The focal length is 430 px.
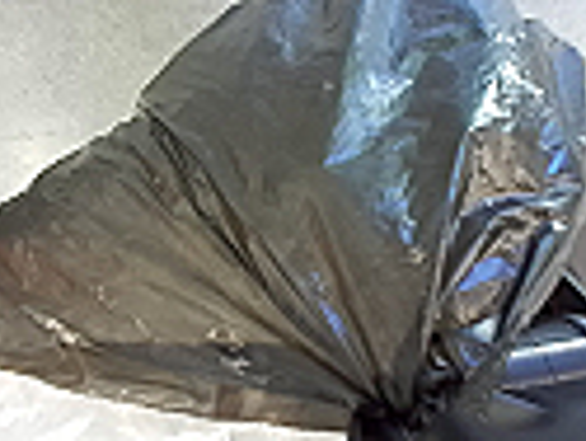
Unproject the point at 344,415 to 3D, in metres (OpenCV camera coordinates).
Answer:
(0.017, 0.064, 0.139)

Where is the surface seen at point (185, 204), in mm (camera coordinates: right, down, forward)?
(-39, -6, 157)

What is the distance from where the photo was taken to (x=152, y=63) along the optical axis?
27.66 inches

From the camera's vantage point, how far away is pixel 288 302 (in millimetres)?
136

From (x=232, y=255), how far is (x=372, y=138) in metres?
0.062

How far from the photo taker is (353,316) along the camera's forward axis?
128 mm

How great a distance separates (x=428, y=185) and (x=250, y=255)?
62 millimetres

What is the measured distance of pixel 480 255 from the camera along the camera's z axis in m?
0.129

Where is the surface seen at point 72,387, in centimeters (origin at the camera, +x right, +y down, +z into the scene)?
(-8.7, 6.6, 17.2)

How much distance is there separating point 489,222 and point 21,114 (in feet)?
2.520

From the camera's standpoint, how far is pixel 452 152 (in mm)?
131

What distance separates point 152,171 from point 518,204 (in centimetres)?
13.0

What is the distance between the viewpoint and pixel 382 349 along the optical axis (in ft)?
0.414

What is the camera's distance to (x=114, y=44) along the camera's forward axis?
2.316 feet

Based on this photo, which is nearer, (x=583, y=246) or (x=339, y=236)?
(x=339, y=236)

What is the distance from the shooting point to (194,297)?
0.151m

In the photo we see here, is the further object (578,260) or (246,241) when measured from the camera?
(578,260)

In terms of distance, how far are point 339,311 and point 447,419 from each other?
45 mm

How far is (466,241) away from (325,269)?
0.044 meters

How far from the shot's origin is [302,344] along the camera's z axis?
0.136 metres

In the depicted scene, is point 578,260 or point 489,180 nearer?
point 489,180
